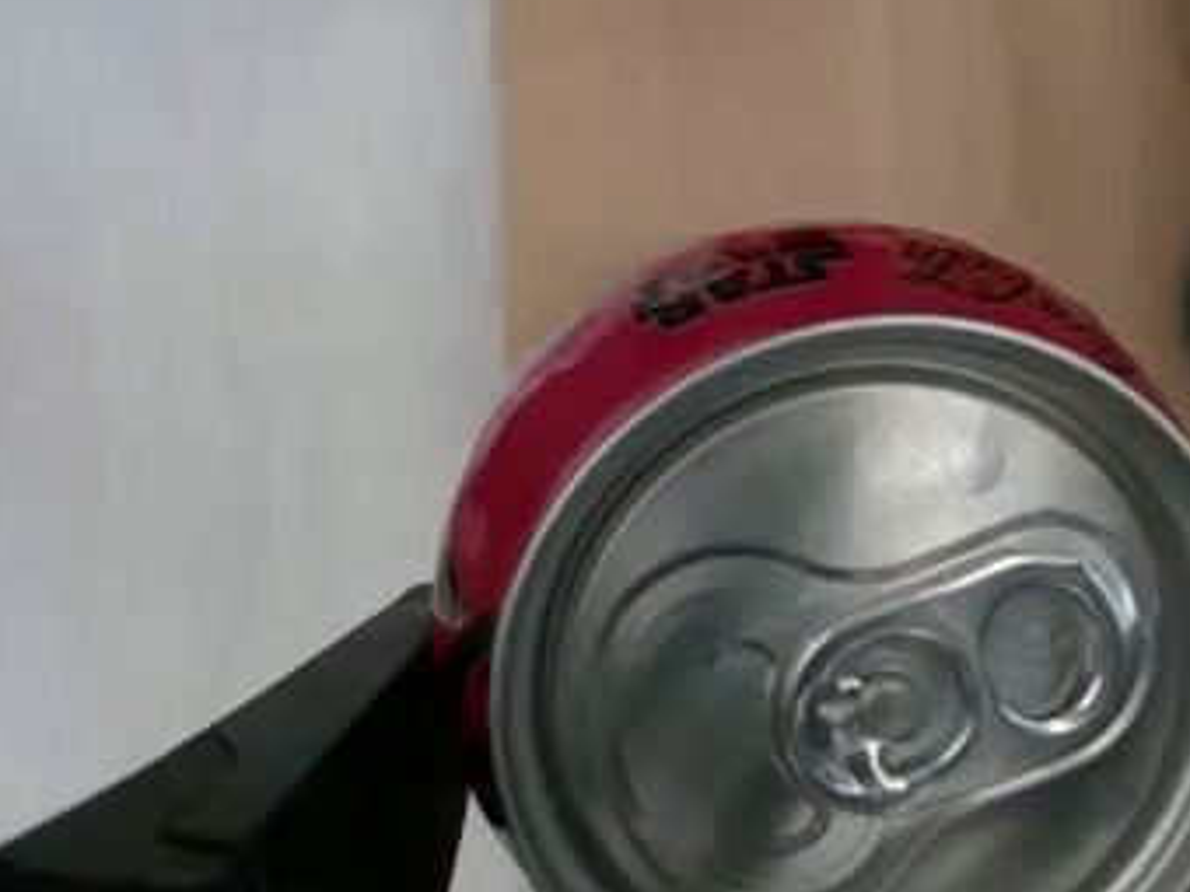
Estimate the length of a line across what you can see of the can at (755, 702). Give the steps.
Real size ~ 5.6 cm
Edge pixels: (521, 861), (1170, 421)
Size in the image = sqrt((1170 - 521)**2 + (861 - 421)**2) = 784 px
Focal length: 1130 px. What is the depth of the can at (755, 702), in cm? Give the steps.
Depth = focal length * real size / size in the image = 1130 * 5.6 / 784 = 8.1 cm
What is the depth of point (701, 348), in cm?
7.9
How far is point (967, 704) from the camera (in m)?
0.083
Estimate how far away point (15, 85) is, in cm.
33.8
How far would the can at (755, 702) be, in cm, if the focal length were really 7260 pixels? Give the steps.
Depth = focal length * real size / size in the image = 7260 * 5.6 / 784 = 51.9 cm
